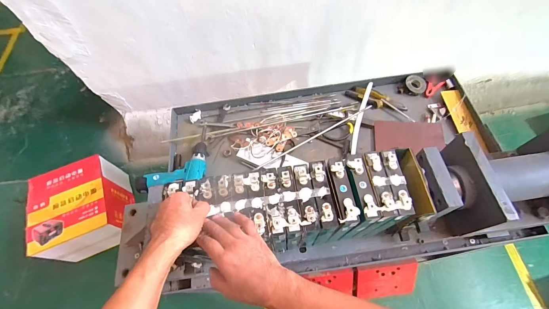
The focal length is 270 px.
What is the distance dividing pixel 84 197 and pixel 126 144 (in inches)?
20.36

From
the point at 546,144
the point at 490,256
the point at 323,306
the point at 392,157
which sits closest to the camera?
the point at 323,306

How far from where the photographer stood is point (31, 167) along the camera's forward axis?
1.789 m

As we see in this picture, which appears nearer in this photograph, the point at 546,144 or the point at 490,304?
the point at 546,144

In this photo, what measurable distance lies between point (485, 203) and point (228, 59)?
3.887ft

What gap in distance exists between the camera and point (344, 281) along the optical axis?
1.213 meters

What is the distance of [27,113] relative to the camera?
6.523 ft

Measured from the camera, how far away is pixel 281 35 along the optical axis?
1252mm

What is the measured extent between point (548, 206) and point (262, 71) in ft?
4.035

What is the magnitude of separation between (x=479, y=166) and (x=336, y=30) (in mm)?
927

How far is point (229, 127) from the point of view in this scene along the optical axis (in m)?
0.922

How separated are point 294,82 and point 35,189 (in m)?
1.432

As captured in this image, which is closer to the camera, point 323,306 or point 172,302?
point 323,306

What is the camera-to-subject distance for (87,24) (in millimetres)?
1116

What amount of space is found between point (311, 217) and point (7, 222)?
1.872m

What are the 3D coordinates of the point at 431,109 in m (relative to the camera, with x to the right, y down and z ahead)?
(0.553, -0.156, 0.933)

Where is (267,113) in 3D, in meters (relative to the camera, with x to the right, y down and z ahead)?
(-0.024, -0.150, 0.976)

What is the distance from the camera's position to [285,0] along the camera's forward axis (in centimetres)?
109.2

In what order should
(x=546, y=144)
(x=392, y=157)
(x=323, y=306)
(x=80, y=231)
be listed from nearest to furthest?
(x=323, y=306), (x=392, y=157), (x=546, y=144), (x=80, y=231)

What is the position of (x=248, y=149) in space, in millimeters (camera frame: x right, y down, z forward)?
(-85, -16, 872)

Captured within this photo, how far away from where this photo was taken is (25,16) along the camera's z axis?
1059mm

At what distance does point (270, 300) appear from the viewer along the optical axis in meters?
0.386
